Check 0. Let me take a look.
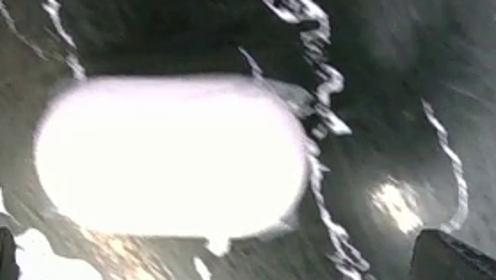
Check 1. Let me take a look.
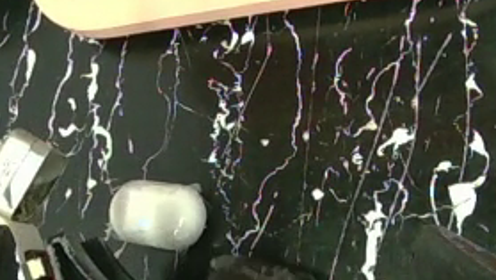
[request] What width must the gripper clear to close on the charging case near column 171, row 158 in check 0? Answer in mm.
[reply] ~41 mm
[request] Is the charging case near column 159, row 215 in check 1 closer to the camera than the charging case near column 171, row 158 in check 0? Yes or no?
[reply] No
